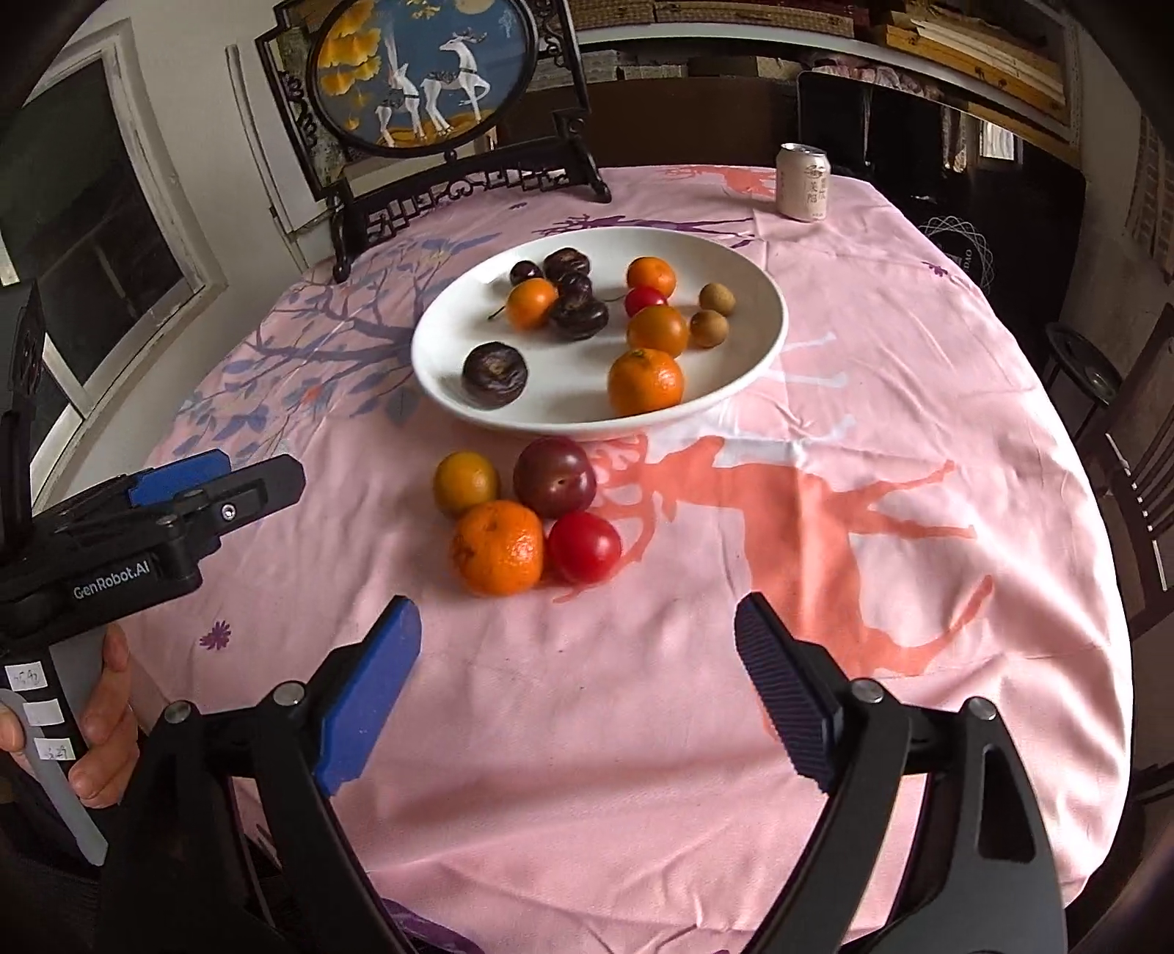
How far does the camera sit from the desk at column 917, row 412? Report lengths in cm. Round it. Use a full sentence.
The distance from the camera to the desk at column 917, row 412 is 22 centimetres.
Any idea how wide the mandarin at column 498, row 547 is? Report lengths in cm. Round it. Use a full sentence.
In reality, the mandarin at column 498, row 547 is 4 centimetres wide.
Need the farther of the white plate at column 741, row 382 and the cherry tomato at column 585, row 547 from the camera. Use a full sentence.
In this photo, of the white plate at column 741, row 382 and the cherry tomato at column 585, row 547, the more distant one is the white plate.
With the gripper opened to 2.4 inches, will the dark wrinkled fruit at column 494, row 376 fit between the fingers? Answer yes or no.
Yes.
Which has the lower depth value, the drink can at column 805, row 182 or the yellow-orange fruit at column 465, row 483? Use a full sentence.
The nearer to the camera, of the drink can at column 805, row 182 and the yellow-orange fruit at column 465, row 483, is the yellow-orange fruit.
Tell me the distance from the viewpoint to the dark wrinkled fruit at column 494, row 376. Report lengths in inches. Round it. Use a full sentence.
The camera is separated from the dark wrinkled fruit at column 494, row 376 by 10 inches.
